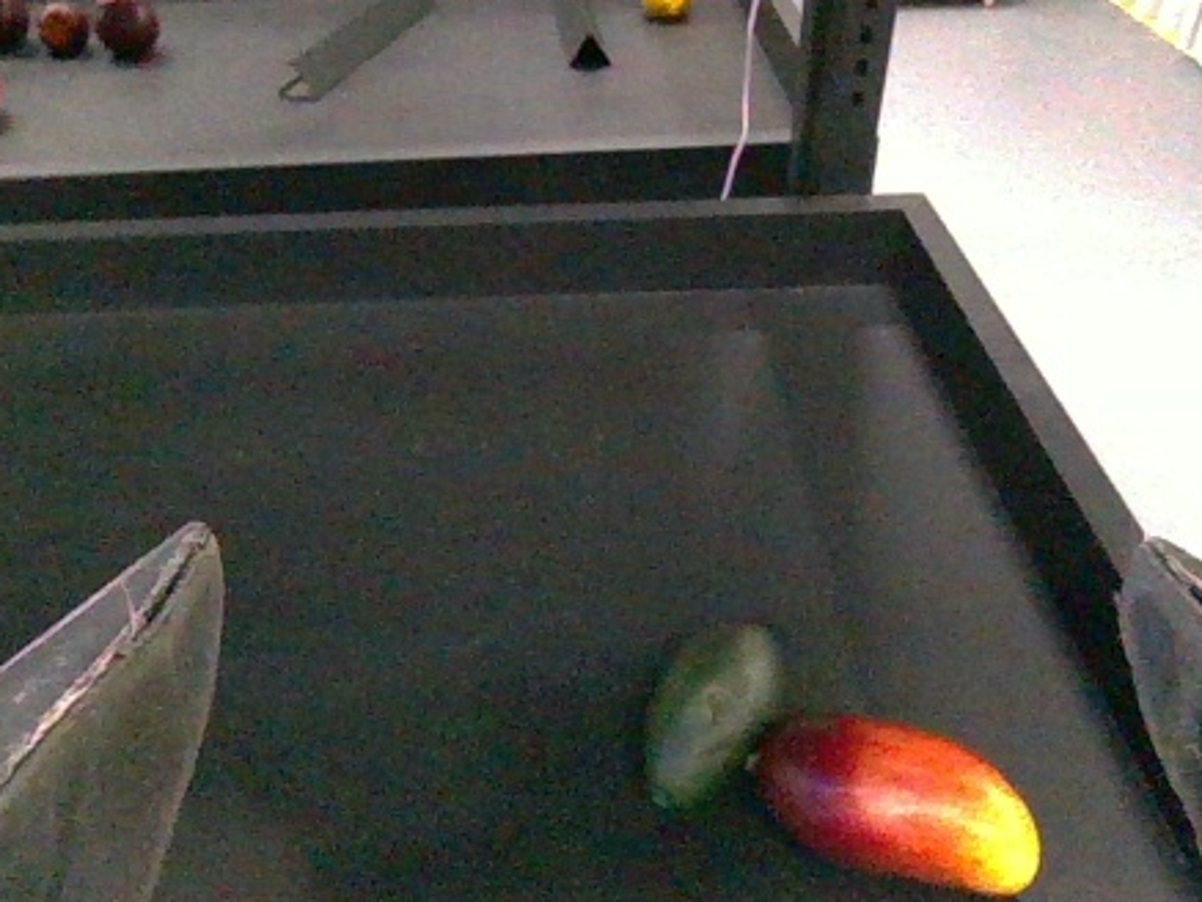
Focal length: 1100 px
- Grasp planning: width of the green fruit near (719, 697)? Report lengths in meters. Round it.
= 0.05
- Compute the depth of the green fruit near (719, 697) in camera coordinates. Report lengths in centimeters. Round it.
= 50
